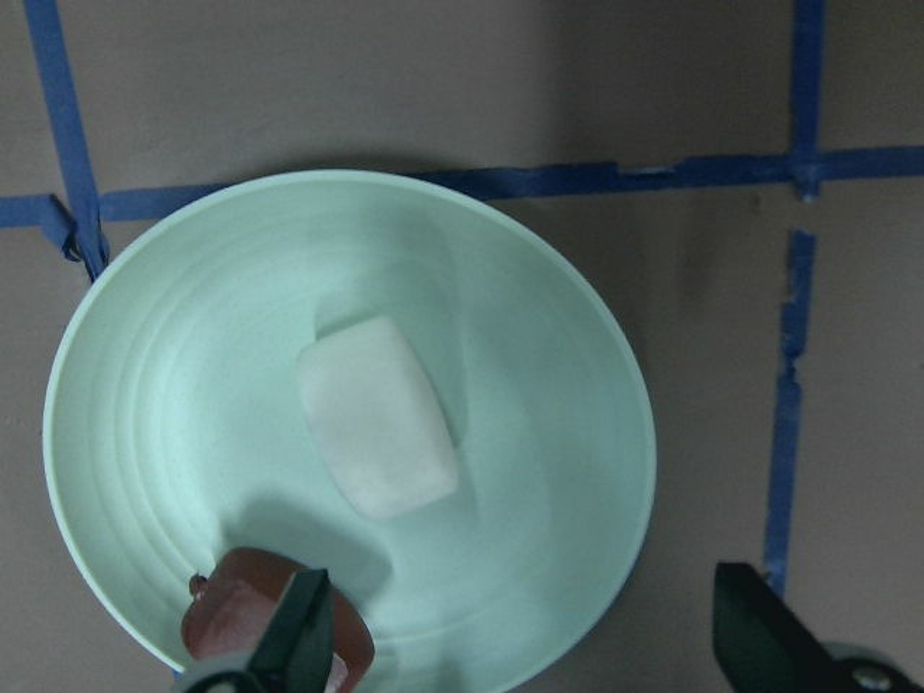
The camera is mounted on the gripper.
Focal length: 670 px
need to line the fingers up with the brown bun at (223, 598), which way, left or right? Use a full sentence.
The side of the gripper that the brown bun at (223, 598) is on is the left.
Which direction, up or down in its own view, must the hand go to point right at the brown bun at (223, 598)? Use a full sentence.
In the wrist camera frame, the gripper points at the brown bun at (223, 598) by going down.
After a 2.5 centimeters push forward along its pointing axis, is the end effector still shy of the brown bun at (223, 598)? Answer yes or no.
yes
